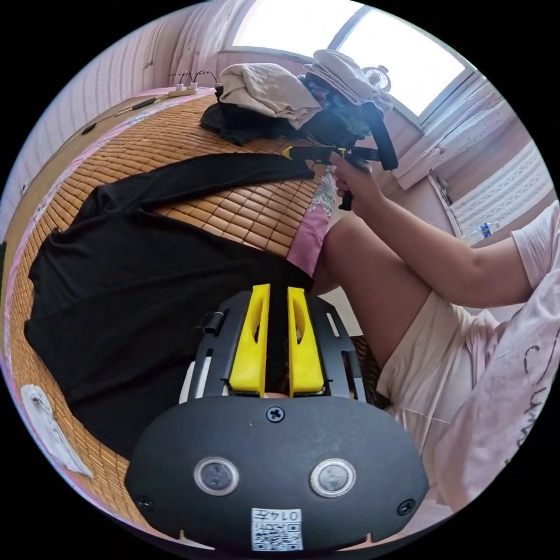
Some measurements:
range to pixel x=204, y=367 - 2.6 inches
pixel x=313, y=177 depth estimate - 19.2 inches
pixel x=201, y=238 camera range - 11.9 inches
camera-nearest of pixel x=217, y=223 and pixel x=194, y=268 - Pixel x=194, y=268
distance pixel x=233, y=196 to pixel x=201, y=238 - 5.8 inches
